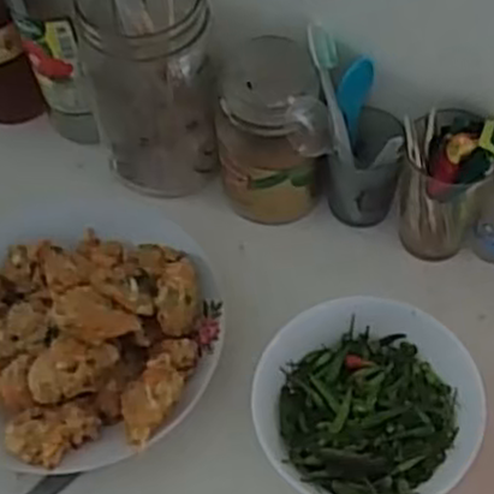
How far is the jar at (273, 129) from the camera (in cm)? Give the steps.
Opposite edges: (262, 35), (283, 224)
Real size ≈ 13.5 cm
Size in the image = √((283 - 262)² + (224 - 35)²) = 190 px
Focal length ≈ 860 px
Depth = focal length × real size / size in the image = 860 × 13.5 / 190 = 61.1 cm
